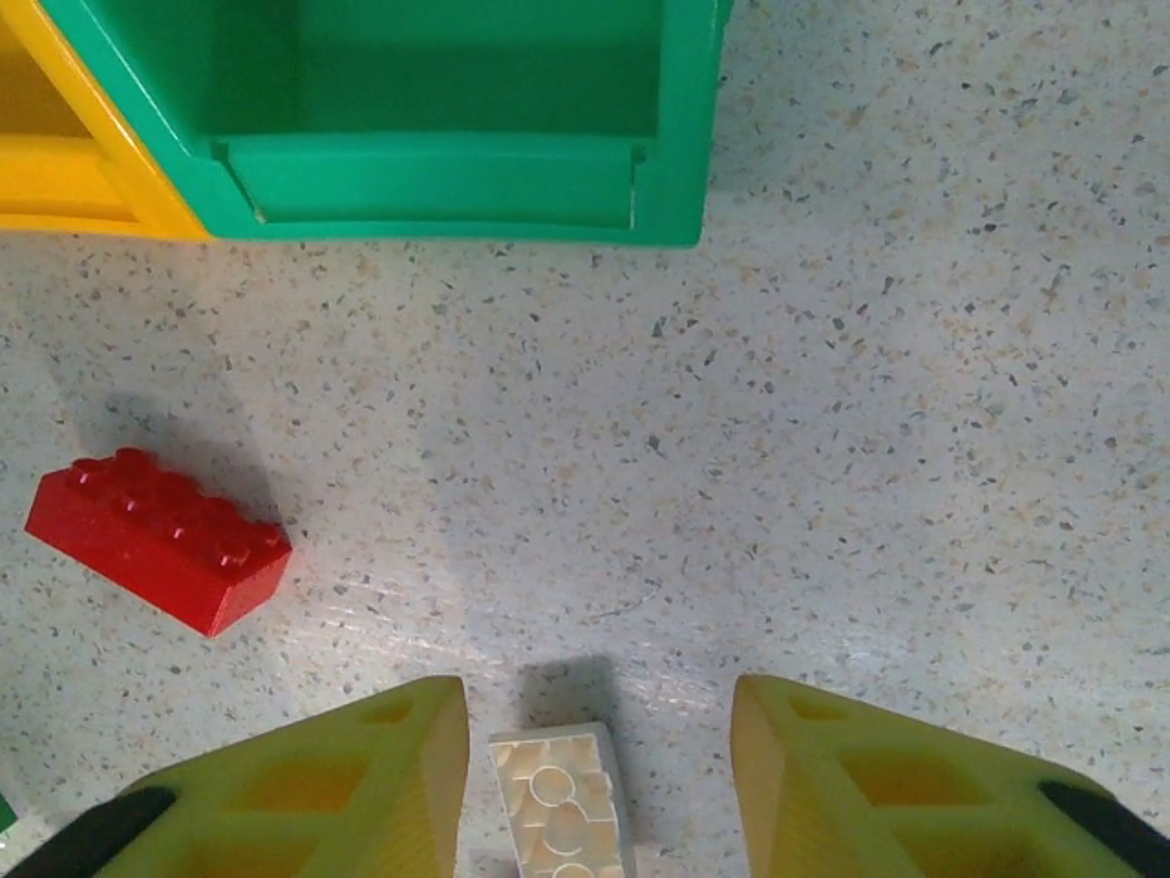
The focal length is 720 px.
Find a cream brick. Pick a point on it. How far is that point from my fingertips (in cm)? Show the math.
Where the fingertips would meet: pixel (598, 712), depth ≈ 9.3 cm
Cream brick: pixel (563, 805), depth ≈ 20.7 cm
Forward = object depth - fingertip depth = 20.7 - 9.3 = 11.4 cm
Right of the fingertips ≈ -0.8 cm
Down from the fingertips ≈ 7.0 cm
Distance = sqrt(forward^2 + right^2 + down^2) = sqrt(11.4^2 + (-0.8)^2 + 7.0^2) = 13.4 cm
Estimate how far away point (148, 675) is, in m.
0.244
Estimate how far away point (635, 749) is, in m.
0.223
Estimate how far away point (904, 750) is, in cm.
7.0
